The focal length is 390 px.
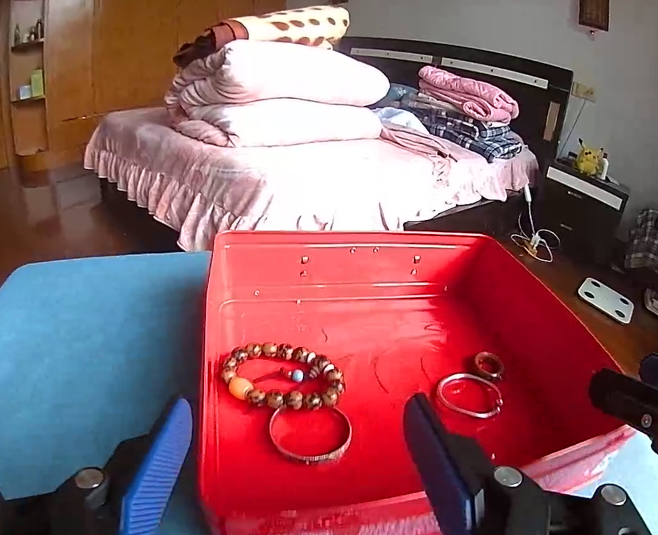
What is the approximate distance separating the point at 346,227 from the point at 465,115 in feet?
3.252

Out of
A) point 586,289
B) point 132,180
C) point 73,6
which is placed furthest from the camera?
point 73,6

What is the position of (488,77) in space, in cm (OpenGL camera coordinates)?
(106.4, 126.3, -222.4)

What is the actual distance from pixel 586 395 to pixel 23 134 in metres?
3.685

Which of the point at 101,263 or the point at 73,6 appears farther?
the point at 73,6

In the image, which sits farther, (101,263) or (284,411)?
(101,263)

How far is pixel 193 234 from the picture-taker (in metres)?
1.043

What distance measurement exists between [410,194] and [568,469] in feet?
3.765

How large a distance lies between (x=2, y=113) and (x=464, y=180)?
3583mm

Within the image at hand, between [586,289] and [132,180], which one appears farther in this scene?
[586,289]

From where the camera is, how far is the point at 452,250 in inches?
13.88

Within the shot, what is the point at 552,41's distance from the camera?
1.866 meters

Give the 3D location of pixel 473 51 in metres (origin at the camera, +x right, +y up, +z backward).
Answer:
(0.999, 1.474, -2.245)

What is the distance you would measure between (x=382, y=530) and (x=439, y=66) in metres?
2.883

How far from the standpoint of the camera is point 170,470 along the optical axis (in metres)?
0.081

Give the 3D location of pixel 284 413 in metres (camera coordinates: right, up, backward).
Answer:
(-0.027, -0.090, -0.230)

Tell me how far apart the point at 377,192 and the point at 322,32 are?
1.837 ft

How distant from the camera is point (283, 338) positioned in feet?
0.976

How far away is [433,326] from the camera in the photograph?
33.3cm

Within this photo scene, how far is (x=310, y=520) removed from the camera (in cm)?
11.7

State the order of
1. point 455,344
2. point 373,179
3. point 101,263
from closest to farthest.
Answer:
point 455,344
point 101,263
point 373,179

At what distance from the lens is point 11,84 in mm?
2155

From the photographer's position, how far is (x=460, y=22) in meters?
2.263
